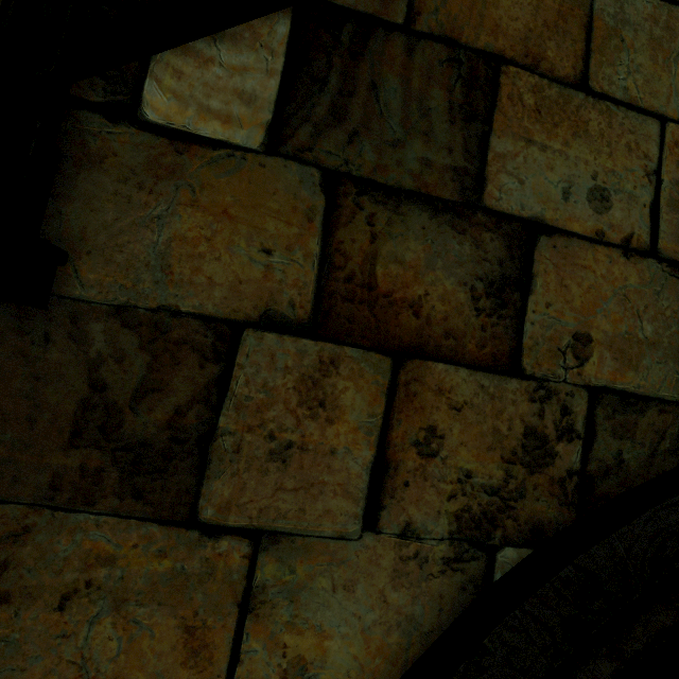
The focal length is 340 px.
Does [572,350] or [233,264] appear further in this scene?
[572,350]

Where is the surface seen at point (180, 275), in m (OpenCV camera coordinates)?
(-0.55, -0.22, 1.18)

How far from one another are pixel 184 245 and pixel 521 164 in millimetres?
1431

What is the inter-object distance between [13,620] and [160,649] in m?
0.44

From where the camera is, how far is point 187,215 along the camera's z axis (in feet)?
3.93

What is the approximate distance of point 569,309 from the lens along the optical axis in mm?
1467

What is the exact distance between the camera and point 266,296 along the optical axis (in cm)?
123

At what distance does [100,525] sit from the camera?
42.5 inches

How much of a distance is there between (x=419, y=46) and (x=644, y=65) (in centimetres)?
117

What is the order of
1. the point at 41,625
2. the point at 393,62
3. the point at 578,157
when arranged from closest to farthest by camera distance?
the point at 41,625 → the point at 393,62 → the point at 578,157

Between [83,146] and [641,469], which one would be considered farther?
[641,469]

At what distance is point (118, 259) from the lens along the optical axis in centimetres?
115

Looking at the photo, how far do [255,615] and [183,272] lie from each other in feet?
3.92

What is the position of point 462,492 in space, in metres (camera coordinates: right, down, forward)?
(0.47, 0.59, 1.32)

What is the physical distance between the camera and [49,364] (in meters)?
1.09

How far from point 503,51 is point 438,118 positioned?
1.56 ft

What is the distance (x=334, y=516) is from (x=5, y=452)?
107 centimetres

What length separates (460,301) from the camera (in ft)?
4.50

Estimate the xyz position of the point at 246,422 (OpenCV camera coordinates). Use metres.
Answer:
(-0.32, 0.29, 1.19)

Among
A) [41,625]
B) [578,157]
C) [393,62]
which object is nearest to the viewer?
[41,625]

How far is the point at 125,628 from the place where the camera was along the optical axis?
1.07m

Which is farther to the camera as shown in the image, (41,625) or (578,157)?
(578,157)

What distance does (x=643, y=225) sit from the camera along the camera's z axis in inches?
62.1
